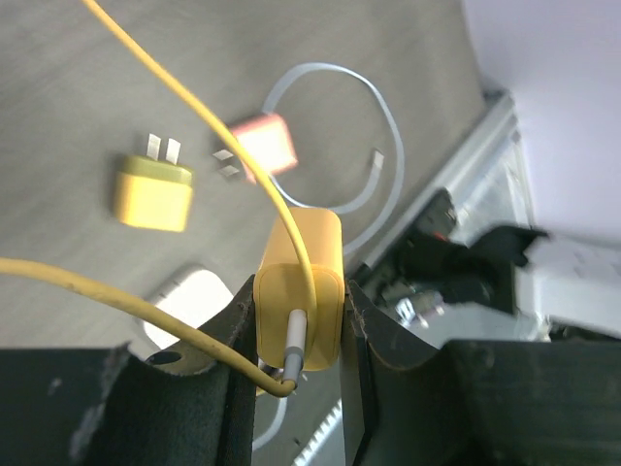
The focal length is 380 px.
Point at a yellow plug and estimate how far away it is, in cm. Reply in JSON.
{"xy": [153, 188], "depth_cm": 24.2}
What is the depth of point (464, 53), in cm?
47.3
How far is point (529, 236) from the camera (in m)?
0.359
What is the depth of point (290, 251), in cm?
11.7
